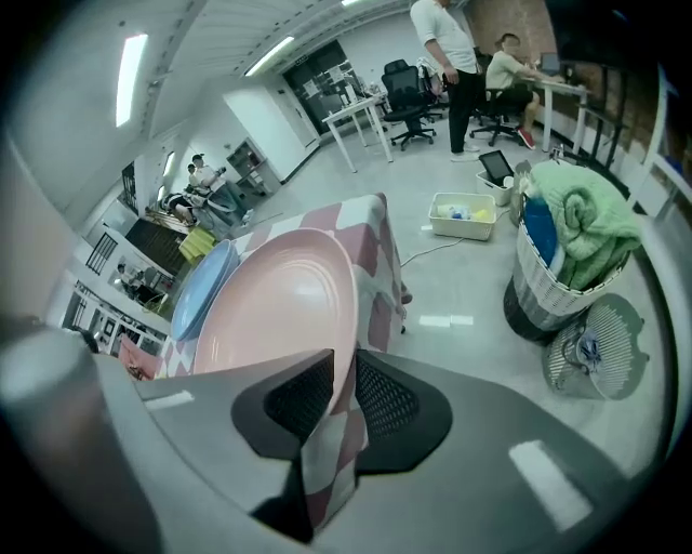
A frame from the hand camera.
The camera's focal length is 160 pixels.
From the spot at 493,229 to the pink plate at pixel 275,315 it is 118.2 centimeters.
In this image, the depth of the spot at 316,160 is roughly 343.3 centimeters.
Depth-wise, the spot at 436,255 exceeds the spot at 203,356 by 69.7 centimeters.
